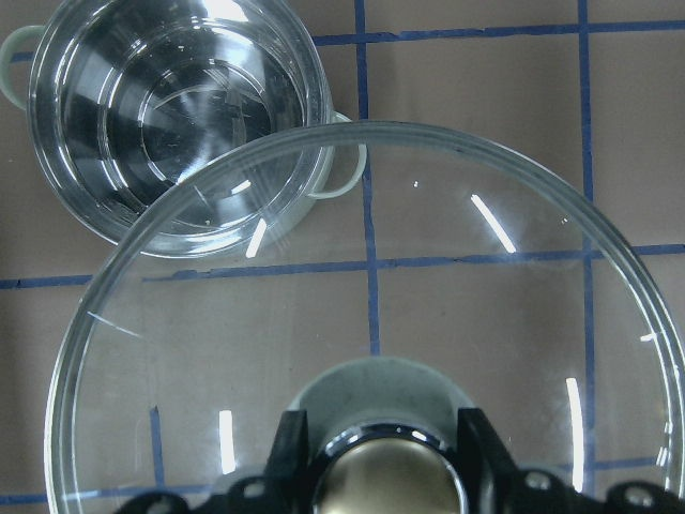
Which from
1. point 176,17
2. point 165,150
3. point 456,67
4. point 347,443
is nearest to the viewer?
point 347,443

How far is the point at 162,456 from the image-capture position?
1.780ft

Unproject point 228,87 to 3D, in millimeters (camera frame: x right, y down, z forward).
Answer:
(-114, -167, 489)

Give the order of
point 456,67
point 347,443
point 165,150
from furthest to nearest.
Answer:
1. point 456,67
2. point 165,150
3. point 347,443

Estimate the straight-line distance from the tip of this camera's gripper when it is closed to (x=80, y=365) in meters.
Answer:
0.123

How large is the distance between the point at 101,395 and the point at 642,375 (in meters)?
0.573

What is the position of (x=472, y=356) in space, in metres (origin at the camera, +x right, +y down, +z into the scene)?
(0.141, 0.109, 0.549)

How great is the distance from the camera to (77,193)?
0.403 meters

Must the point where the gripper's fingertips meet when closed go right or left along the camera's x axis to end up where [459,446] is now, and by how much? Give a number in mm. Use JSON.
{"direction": "right", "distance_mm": 23}

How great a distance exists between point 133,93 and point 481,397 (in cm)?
47.8

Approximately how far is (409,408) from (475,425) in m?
0.020

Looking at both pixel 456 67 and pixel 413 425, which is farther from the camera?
pixel 456 67

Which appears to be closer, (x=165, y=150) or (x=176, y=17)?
(x=176, y=17)

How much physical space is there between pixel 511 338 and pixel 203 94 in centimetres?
41.1

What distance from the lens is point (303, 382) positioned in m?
0.536

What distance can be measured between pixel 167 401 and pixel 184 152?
263mm

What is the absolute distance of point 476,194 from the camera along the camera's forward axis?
51.2 centimetres

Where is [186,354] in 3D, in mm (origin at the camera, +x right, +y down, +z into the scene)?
(-169, 104, 531)

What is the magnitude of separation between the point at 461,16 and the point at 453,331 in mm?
338

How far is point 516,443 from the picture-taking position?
1.812 feet

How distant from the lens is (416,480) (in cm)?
13.2

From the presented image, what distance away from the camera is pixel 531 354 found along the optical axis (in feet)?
1.801

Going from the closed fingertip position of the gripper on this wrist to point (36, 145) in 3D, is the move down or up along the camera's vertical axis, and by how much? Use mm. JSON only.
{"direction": "up", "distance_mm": 147}

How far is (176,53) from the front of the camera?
47.8 cm

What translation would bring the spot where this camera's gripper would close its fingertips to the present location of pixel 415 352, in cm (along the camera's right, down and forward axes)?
(6.7, 4.8, 38.8)

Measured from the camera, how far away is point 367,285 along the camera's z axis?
542 mm
